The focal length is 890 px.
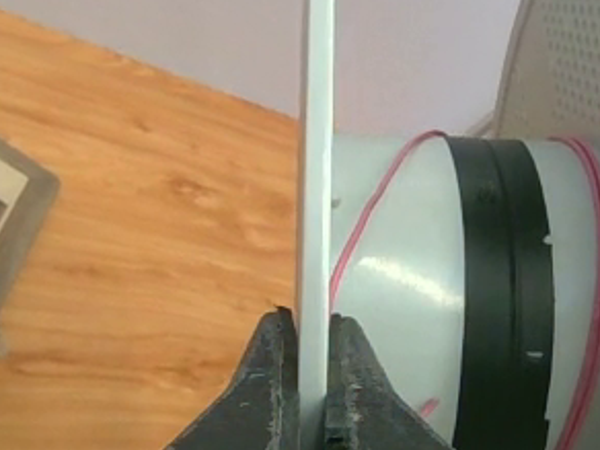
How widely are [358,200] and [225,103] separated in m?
0.756

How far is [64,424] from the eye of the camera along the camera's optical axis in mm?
565

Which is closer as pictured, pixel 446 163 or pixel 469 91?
pixel 446 163

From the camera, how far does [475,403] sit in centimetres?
16.5

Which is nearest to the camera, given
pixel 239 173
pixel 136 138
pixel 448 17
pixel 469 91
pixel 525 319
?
pixel 525 319

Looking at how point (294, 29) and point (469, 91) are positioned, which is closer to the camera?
point (294, 29)

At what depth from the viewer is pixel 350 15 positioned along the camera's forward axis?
89.1 centimetres

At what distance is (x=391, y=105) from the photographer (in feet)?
3.368

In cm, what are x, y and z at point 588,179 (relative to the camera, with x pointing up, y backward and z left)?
(0.9, -17.3, -5.7)

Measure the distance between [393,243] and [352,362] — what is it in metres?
0.051

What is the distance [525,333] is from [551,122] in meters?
0.066

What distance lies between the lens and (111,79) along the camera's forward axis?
810mm

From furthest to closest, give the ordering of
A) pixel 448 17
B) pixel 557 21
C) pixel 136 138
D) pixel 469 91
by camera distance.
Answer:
pixel 469 91 > pixel 448 17 > pixel 136 138 > pixel 557 21

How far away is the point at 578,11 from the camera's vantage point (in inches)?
7.68

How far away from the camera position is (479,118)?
109.7 cm

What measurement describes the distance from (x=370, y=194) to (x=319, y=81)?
0.191 ft

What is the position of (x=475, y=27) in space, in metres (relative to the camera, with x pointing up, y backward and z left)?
(0.213, -0.959, -0.190)

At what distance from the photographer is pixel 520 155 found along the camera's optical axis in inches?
7.20

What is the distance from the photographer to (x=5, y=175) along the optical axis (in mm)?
619

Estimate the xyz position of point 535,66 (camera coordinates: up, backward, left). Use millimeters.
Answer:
(40, -221, -59)

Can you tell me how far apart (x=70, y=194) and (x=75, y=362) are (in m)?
0.151

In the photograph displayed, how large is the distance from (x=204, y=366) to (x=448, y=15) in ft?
1.555
